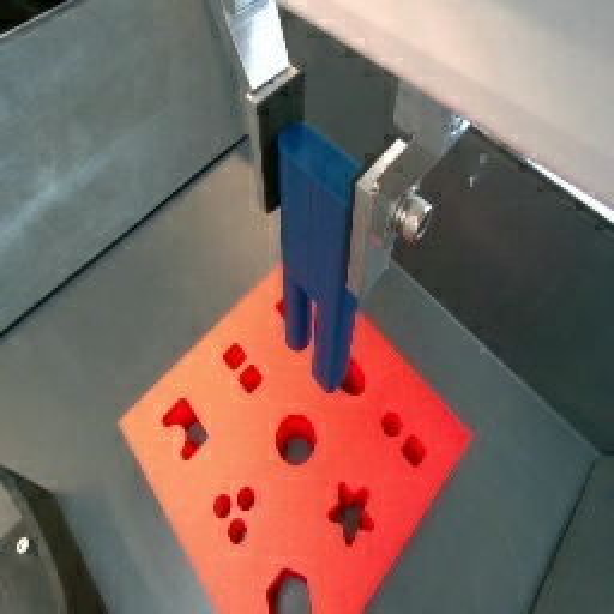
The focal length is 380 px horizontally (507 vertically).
1. Quick one: the point at (x=356, y=94) nearer the lens than the point at (x=572, y=336)?
no
2. 0.7 meters — is the point at (x=353, y=538) closer than that to the camera?
yes
3. What distance is there between the point at (x=217, y=121) and the point at (x=353, y=538)? (in meters)
0.456
4. Tell me the distance from the viewpoint to the point at (x=142, y=495). (in meters)
0.361
5. What is the distance between the camera and the point at (x=85, y=540)? (in meters)
0.345
6. Between the point at (x=149, y=269) and the point at (x=217, y=121), which is nearer the lens?
point at (x=149, y=269)
